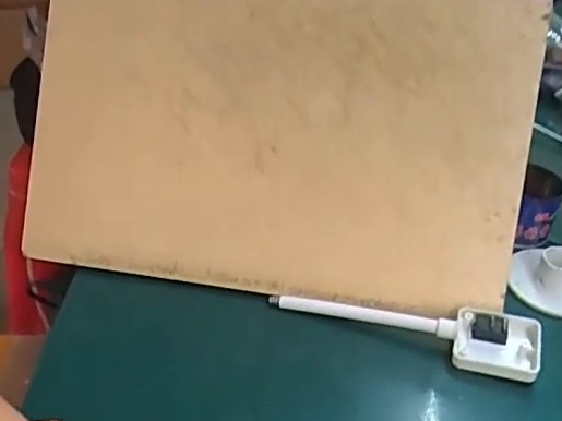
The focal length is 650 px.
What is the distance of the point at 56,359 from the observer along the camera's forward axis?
0.41m

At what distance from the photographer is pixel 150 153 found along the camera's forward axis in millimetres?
436

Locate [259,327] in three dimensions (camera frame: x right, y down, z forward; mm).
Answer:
(-13, 72, 399)

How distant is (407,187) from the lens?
0.38 m

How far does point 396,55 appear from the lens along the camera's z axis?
37.3 cm

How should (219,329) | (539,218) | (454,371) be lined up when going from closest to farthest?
1. (454,371)
2. (219,329)
3. (539,218)

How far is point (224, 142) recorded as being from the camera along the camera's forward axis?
0.40 m

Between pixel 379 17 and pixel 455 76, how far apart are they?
58 millimetres

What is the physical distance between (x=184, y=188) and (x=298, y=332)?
0.399ft

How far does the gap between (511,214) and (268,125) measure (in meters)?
0.16

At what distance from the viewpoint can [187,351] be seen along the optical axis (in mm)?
405

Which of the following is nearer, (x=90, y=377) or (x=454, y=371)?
(x=454, y=371)

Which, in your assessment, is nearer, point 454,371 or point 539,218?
point 454,371

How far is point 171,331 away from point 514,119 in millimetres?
246

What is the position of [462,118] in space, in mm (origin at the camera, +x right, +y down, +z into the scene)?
(106, -54, 374)

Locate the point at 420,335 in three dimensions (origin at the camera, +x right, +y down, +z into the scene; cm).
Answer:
(8.2, 7.3, 37.7)

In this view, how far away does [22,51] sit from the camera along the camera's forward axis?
1005 millimetres

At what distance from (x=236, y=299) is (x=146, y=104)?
138mm

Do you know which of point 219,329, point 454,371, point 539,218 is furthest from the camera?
point 539,218

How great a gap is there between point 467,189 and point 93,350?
0.25 metres

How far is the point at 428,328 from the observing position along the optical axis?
37.6 cm

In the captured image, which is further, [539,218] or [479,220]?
[539,218]

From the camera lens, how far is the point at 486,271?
1.273 ft
